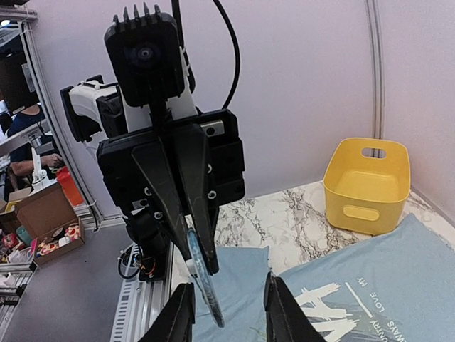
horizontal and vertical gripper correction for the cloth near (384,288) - Right by 12.4 inches; down by 10.8 inches
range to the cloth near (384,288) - 14.2 inches
